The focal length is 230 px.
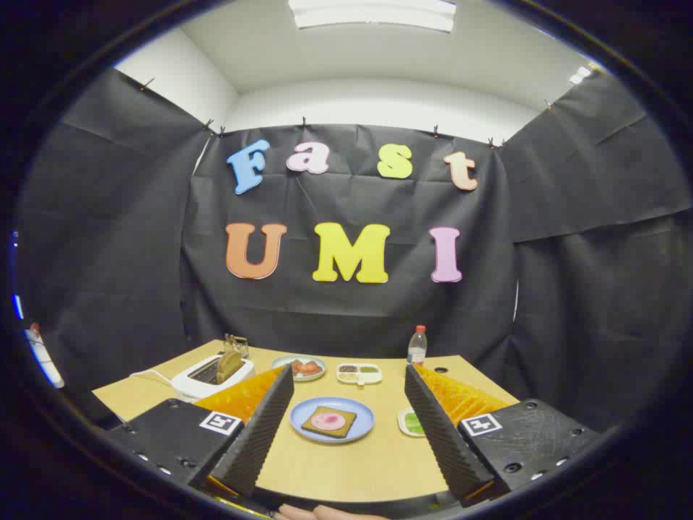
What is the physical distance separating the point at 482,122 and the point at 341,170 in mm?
1100

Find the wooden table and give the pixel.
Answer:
[338,469]

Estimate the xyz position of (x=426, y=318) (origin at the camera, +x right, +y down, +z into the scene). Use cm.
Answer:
(38.2, 32.2, 103.1)

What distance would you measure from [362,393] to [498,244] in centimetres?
100.5

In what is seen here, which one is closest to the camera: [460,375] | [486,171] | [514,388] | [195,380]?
[195,380]

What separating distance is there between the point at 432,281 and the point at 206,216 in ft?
4.022

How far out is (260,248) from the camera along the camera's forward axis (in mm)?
1086

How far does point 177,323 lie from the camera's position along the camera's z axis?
930 mm

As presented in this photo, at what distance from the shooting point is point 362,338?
1.027m

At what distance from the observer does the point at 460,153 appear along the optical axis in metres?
1.082

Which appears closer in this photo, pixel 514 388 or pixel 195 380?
pixel 195 380

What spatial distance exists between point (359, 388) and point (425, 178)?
1.125 metres

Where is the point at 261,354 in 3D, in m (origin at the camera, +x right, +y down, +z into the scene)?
(-0.365, 0.452, 0.860)

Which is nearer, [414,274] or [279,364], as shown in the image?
[279,364]

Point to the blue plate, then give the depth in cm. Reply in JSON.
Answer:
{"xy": [304, 416], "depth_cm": 43.5}

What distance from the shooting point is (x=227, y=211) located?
1.101m

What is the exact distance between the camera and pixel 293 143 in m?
1.147

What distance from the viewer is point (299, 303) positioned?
3.457ft

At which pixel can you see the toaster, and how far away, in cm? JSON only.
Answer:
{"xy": [208, 375], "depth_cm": 35.3}

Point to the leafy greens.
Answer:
[413, 423]

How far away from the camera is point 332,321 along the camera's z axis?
1.039m
